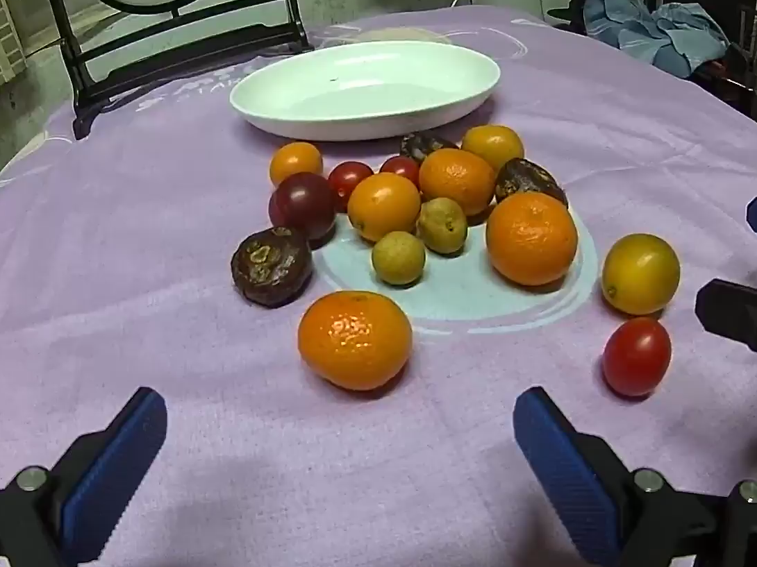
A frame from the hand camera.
<question>Does the yellow-green fruit located at (398, 255) measure over 10 millimeters across? (yes/no)</question>
<answer>Yes.</answer>
<question>In terms of the image's left and right, which way does the white plate located at (386, 88) go to reach the cherry tomato located at (637, 352)?</question>
<answer>right</answer>
<question>The white plate located at (386, 88) doesn't move, so does the yellow-green fruit located at (398, 255) have to travel farther from the camera or closer to the camera to get to it?</question>
<answer>farther</answer>
<question>Given that the yellow-green fruit located at (398, 255) won't move, must the cherry tomato located at (637, 352) go left or right to reach it?</question>
<answer>left</answer>
<question>Please state how far the cherry tomato located at (637, 352) has to travel left/right, up/down and forward/back, in directions relative to the camera, to get to the dark purple round fruit located at (301, 201). Give it in mm. Count right and down and forward as positive.</question>
<answer>[-129, -66, 98]</answer>
<question>If the robot picked up the yellow-green fruit located at (398, 255), which way would it have to carry it in the image to reach the cherry tomato located at (637, 352), down or up?</question>
<answer>down</answer>
<question>with the white plate located at (386, 88) as reference, is the dark purple round fruit located at (301, 201) up or down in the image</question>
<answer>down</answer>
